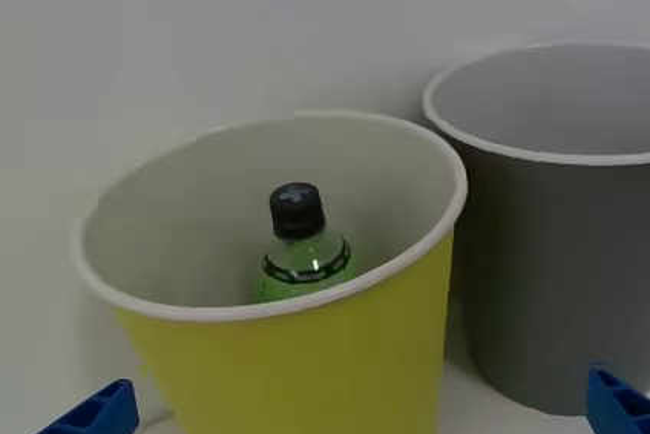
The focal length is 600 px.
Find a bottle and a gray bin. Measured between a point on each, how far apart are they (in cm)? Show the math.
Bottle: pixel (302, 253), depth ~ 36.2 cm
Gray bin: pixel (589, 203), depth ~ 33.0 cm
Difference in the image plane ~ 16.3 cm
Depth difference = 36.2 - 33.0 = 3.2 cm
Distance = sqrt(difference in the image plane**2 + depth difference**2) = sqrt(16.3**2 + 3.2**2) = 16.6 cm
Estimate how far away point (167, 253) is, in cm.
37.7
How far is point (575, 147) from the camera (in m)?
0.50
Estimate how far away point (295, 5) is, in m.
0.39
